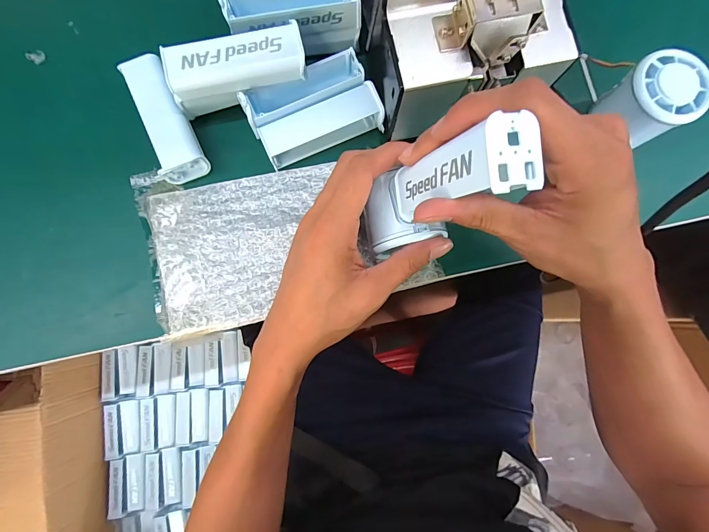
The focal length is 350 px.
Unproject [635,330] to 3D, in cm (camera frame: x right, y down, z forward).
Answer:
(17.5, 4.0, 21.8)

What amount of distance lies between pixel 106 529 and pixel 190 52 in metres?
0.835

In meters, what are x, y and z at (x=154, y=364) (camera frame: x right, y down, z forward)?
(-0.401, 0.198, 0.700)

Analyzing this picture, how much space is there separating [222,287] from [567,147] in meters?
0.249

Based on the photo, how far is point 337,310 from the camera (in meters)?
0.228

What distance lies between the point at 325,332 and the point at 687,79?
31.8 cm

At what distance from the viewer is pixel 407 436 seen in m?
0.424

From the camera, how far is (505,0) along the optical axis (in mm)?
211

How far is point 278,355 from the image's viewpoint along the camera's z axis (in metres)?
0.243

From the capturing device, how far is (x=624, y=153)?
0.149m

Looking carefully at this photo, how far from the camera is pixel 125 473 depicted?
679mm

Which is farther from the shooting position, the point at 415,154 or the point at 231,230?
the point at 231,230

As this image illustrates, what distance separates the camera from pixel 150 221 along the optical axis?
0.953 feet

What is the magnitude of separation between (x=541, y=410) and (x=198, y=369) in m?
0.851

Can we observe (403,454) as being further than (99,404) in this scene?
No

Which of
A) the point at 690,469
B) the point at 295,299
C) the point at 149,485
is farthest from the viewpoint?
the point at 149,485

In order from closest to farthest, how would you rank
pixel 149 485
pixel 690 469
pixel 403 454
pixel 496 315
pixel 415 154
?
pixel 415 154
pixel 690 469
pixel 403 454
pixel 496 315
pixel 149 485

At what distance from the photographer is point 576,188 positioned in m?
0.159

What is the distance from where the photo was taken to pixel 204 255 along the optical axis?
0.287m

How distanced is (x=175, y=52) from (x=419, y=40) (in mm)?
173

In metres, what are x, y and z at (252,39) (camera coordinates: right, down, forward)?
(-0.074, -0.164, 0.253)

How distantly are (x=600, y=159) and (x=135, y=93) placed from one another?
32.2 centimetres

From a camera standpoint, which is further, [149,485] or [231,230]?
[149,485]
